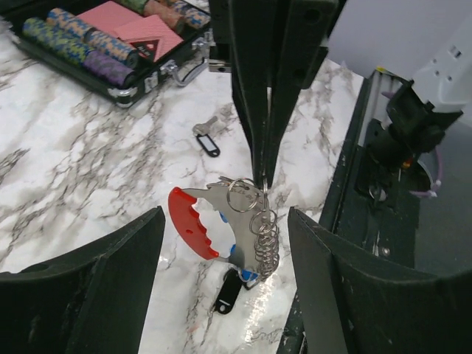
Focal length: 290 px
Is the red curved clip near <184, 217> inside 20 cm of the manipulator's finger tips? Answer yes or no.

Yes.

